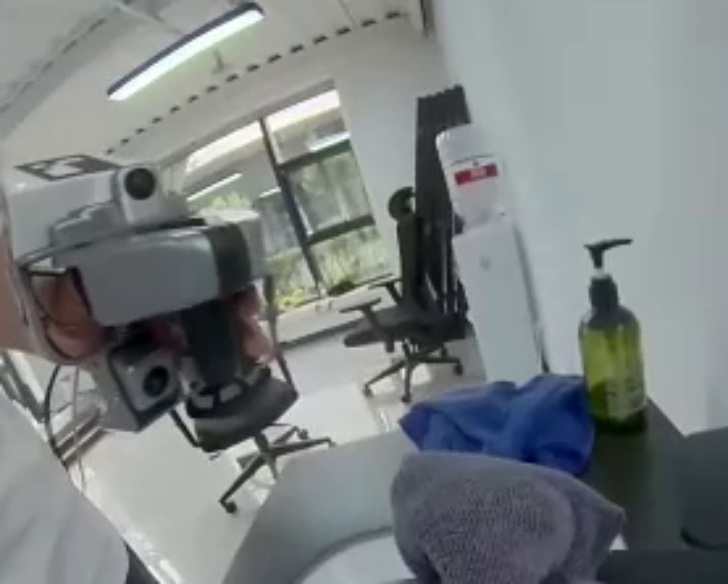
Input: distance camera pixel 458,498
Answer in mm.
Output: Somewhere near 94 mm.
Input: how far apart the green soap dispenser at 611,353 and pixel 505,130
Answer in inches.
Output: Close to 51.7 in.
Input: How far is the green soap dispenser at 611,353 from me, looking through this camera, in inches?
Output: Somewhere near 12.1 in.
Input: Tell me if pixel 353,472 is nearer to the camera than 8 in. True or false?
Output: False
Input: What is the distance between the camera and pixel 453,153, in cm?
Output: Roughly 174.3 cm.
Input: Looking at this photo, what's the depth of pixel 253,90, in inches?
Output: It's about 166.9 in away.
